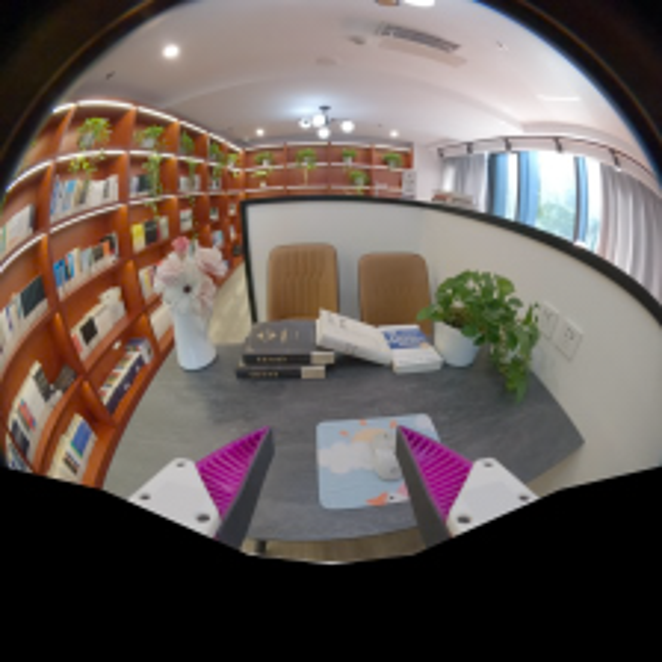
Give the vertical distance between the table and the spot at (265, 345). Its height is 0.067 m.
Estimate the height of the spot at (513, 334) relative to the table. Its height is 0.164 m.
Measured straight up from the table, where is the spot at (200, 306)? Its height is 0.207 m.
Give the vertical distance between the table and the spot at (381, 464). Its height is 0.017 m.
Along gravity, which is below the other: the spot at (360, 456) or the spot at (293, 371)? It's the spot at (360, 456).
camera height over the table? The camera is at 0.439 m.
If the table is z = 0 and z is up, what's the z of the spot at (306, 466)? It's 0.000 m up.
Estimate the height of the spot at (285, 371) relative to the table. It's 0.024 m up.
